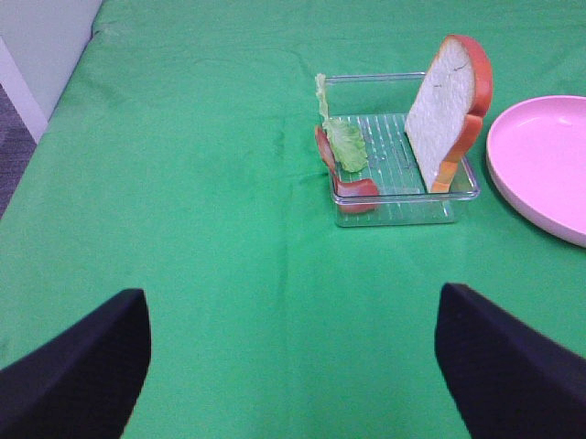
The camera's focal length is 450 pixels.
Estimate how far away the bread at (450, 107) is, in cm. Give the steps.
Physical size ≈ 13.7 cm
Opposite edges: (421, 174), (479, 43)
Apparent size = √((479 - 421)² + (174 - 43)²) = 143 px
Distance = focal length · physical size / apparent size = 450 · 13.7 / 143 = 43.1 cm
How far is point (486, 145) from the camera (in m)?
0.48
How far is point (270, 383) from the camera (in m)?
0.35
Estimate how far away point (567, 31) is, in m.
0.68
